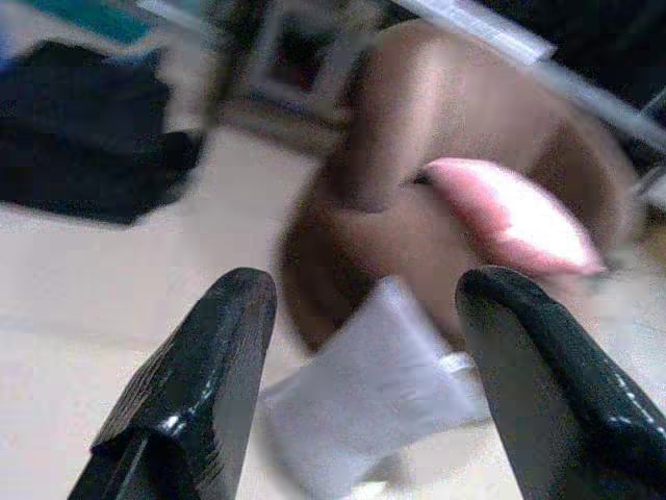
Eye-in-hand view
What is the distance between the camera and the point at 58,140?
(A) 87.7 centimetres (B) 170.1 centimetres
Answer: A
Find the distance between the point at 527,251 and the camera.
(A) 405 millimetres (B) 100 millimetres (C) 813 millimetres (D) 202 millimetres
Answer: C
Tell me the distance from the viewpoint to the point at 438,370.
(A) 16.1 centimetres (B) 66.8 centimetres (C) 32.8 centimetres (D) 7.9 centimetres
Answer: B
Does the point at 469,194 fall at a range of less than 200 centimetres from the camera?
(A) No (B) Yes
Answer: B
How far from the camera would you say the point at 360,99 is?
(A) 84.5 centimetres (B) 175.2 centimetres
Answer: A
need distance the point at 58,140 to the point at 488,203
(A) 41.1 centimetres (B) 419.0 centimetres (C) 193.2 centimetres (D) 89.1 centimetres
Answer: D
